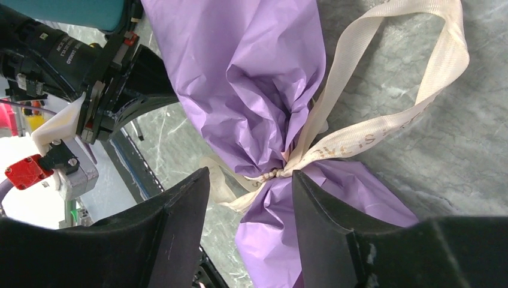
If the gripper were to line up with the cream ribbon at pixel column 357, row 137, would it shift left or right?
Right!
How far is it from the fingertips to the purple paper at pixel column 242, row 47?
approx 8.9 cm
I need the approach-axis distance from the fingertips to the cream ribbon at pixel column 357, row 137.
I'd say 3.2 cm.
